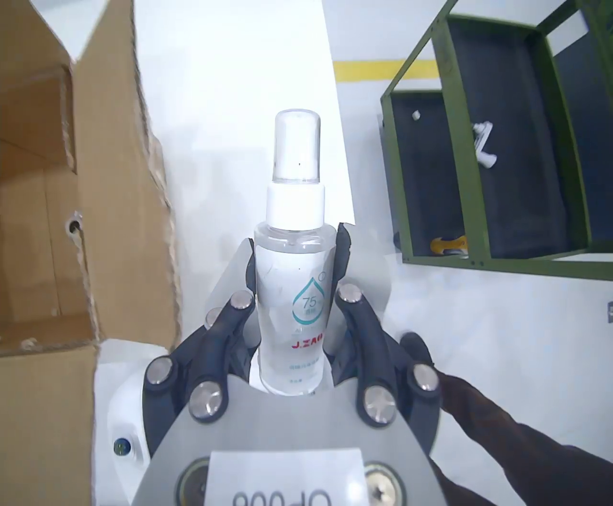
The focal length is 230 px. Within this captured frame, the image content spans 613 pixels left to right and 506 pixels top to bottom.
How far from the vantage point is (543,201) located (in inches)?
22.98

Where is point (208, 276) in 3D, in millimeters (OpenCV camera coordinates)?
(-128, 44, 333)

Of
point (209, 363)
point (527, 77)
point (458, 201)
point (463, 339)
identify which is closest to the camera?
point (209, 363)

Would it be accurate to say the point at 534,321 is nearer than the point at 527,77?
No

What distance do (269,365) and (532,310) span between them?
1.516 metres

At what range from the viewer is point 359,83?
3.316 ft

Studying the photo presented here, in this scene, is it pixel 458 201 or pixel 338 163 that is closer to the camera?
pixel 338 163

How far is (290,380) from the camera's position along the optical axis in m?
0.121

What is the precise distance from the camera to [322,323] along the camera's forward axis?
11.4 centimetres

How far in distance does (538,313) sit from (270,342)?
1.554 meters

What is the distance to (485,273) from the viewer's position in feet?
3.360

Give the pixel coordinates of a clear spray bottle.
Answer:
[292, 287]

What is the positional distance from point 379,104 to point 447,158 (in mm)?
399

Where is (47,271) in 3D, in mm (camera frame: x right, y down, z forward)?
(-362, 37, 316)

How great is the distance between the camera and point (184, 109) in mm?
333

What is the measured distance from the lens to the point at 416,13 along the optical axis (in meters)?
1.044

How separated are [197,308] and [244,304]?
0.931 ft

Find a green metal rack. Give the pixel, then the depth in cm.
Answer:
(480, 168), 56.6 cm

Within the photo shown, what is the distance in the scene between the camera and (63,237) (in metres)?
0.318
